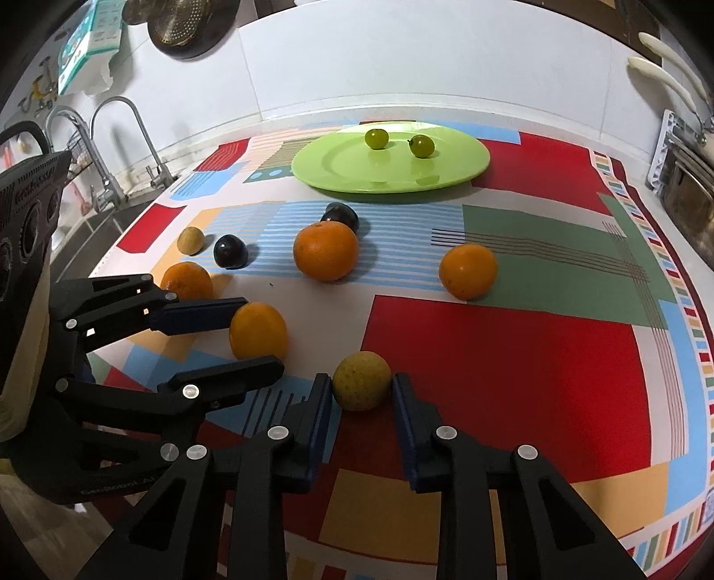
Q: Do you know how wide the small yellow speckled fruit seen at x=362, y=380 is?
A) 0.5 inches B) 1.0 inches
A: B
